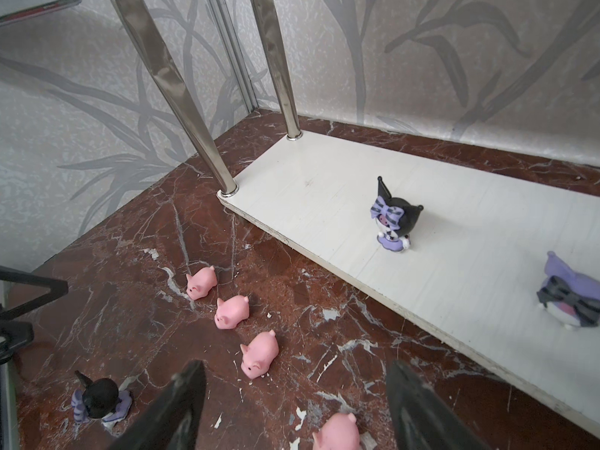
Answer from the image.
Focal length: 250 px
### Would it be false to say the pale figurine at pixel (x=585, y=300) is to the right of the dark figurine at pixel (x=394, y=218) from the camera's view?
No.

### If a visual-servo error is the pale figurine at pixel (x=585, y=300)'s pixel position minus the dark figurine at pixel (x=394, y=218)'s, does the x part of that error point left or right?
Right.

